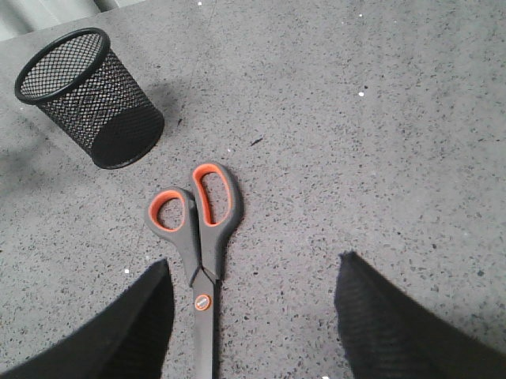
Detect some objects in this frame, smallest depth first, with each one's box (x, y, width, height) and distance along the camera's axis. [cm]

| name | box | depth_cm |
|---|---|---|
| gray and orange scissors | [145, 162, 98, 217] | 28.1 |
| black mesh pen holder | [15, 28, 149, 141] | 29.9 |

